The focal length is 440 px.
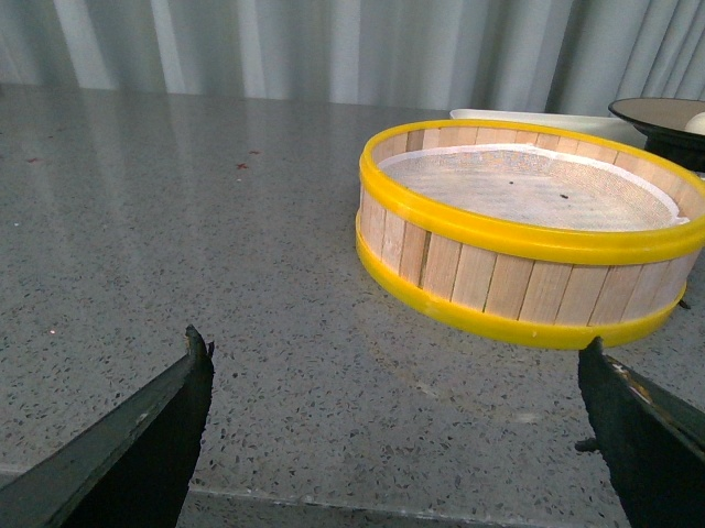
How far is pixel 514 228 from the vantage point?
20.1 centimetres

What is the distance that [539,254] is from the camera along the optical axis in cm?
20.0

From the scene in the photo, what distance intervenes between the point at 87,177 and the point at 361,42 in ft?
1.524

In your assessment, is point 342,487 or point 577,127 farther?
point 577,127

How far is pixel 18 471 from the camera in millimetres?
159

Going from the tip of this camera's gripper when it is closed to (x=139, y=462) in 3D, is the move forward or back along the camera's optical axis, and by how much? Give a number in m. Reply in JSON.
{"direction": "back", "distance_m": 0.031}

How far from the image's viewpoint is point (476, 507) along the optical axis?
15.3 cm

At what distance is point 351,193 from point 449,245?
7.79 inches

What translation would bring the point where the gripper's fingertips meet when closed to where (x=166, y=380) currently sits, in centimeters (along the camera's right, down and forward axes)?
(-4.4, 0.0, -1.8)

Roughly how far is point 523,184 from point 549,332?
7.00 inches

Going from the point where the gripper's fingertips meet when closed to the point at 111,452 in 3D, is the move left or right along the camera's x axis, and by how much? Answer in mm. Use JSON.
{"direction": "left", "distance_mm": 45}

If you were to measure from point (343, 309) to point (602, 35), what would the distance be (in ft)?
2.222

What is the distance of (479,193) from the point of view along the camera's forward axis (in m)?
0.341

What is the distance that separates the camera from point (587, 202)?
33.1 centimetres

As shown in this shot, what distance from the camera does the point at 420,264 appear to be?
0.236 metres

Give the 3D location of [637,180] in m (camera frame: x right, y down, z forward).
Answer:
(0.215, -0.068, 0.328)

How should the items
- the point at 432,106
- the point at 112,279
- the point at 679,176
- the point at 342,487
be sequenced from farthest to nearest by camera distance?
the point at 432,106 > the point at 679,176 > the point at 112,279 > the point at 342,487

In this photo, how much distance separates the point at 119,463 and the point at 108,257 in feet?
0.845

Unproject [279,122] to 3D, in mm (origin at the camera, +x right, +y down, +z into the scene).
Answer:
(-104, -211, 624)

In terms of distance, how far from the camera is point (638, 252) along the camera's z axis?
7.87 inches

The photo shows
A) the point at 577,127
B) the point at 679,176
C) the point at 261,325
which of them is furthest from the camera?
the point at 577,127

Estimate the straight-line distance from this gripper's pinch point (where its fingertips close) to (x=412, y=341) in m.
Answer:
0.129

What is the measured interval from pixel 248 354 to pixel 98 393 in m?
0.066

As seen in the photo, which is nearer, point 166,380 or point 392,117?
point 166,380

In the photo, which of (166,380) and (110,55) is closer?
(166,380)

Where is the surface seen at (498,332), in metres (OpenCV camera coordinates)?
(0.076, 0.032, 0.228)

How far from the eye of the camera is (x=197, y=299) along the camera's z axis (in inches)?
9.91
